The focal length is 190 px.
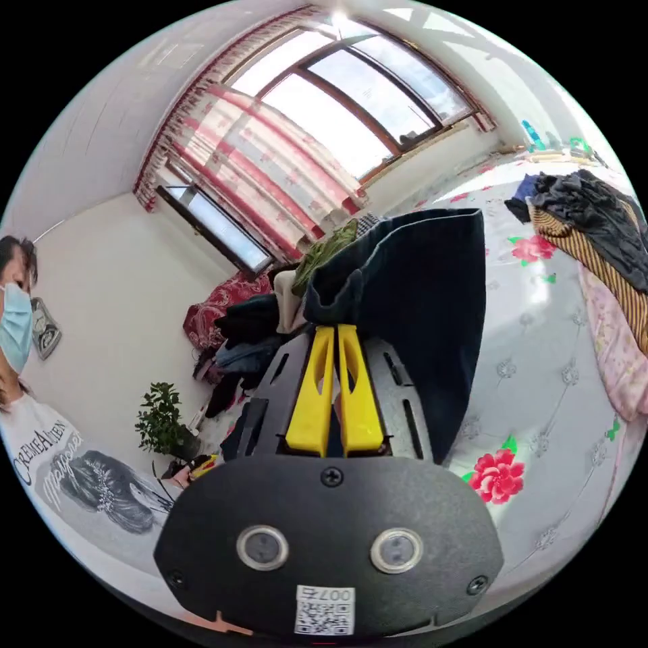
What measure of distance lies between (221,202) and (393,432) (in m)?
2.280

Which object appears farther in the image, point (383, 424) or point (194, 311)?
point (194, 311)

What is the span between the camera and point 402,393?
0.073m

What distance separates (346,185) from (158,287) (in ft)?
6.707

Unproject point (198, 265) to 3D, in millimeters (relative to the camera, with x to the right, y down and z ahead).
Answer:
(-1548, -779, 1911)

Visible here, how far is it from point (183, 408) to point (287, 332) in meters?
1.275

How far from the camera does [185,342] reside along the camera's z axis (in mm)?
1486

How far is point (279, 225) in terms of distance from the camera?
168.2cm

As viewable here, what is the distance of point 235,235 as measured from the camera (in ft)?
6.156

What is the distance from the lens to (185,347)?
4.808 ft

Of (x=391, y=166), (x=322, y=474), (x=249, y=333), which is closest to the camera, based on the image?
(x=322, y=474)

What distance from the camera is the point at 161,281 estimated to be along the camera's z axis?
148.1 cm

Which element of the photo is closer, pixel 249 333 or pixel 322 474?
pixel 322 474

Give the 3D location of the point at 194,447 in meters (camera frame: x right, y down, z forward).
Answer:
(-0.779, 0.689, 0.821)

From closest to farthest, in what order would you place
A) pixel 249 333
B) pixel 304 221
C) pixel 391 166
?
1. pixel 249 333
2. pixel 391 166
3. pixel 304 221

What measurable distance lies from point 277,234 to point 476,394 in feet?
6.373

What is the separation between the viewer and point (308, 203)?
1515mm

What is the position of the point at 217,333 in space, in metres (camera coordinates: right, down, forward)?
(-0.816, 0.027, 1.272)

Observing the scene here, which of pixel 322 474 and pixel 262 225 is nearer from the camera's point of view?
pixel 322 474

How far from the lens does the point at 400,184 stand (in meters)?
1.295

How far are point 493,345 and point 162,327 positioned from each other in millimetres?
2122

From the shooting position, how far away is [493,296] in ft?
1.077

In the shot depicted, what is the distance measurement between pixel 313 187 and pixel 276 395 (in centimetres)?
187.3
